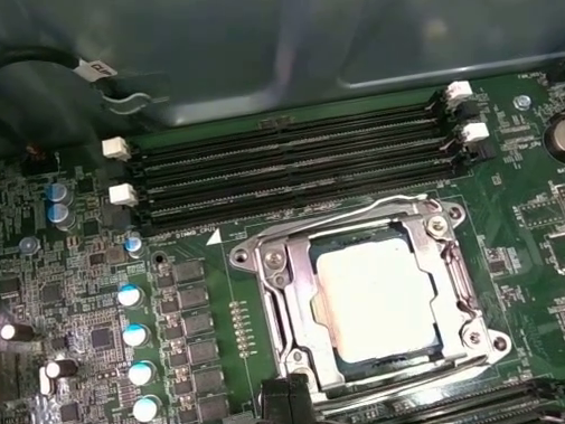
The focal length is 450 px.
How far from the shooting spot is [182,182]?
0.609ft

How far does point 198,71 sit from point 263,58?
0.083 feet

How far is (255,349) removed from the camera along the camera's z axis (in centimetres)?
16.9

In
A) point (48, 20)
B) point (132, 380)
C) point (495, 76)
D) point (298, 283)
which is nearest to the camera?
point (48, 20)

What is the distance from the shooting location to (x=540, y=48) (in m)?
0.212

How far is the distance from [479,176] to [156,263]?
0.146m

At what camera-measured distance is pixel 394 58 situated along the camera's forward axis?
19.1 centimetres

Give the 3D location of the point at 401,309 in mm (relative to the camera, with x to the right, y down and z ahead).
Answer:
(45, 37, 172)

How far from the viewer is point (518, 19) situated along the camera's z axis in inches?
7.35

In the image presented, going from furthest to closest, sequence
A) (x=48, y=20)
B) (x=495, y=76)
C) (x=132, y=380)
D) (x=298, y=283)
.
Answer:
(x=495, y=76) > (x=298, y=283) > (x=132, y=380) > (x=48, y=20)

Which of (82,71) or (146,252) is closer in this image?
(82,71)

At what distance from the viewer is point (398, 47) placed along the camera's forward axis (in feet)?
0.603

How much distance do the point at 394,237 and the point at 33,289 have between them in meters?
0.145

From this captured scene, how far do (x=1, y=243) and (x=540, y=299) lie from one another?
222 millimetres

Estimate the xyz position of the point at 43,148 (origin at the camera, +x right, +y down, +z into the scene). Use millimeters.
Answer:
(-102, -27, 183)

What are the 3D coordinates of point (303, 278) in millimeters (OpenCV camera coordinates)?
(8, 26, 173)

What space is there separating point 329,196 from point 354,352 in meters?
0.065

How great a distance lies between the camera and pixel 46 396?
0.508 feet

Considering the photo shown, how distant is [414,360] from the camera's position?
170mm

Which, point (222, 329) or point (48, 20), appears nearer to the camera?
point (48, 20)

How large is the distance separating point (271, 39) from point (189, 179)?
2.53 inches

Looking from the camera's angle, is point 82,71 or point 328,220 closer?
point 82,71

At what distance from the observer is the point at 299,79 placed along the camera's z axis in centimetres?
18.9
